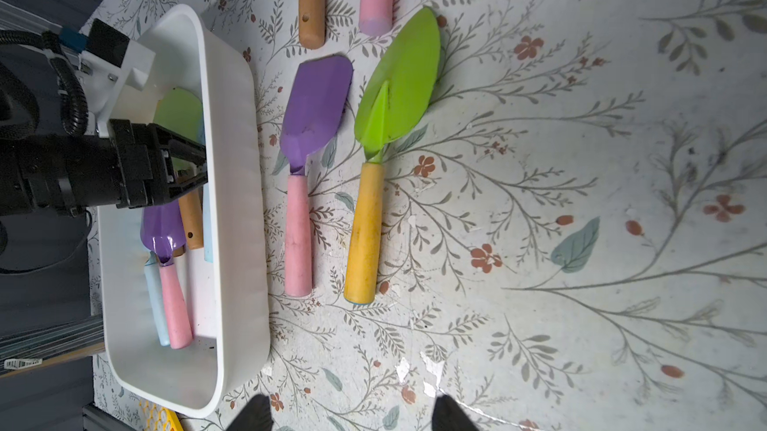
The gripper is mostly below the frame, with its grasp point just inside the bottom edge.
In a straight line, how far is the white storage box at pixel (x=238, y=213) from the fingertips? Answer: 0.217 m
